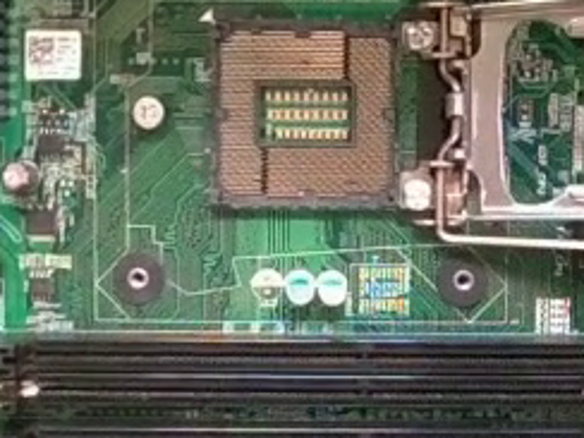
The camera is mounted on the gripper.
Any idea how far the green motherboard at x=154, y=226 is from the small white sticker at x=51, y=49? (in m)
0.047 meters
teleop here, will the open CPU socket at x=317, y=116 fit between the pads at 0.06 meters open?
yes
What is the distance between the camera and the small white sticker at x=51, y=49? (in m)
0.216 meters
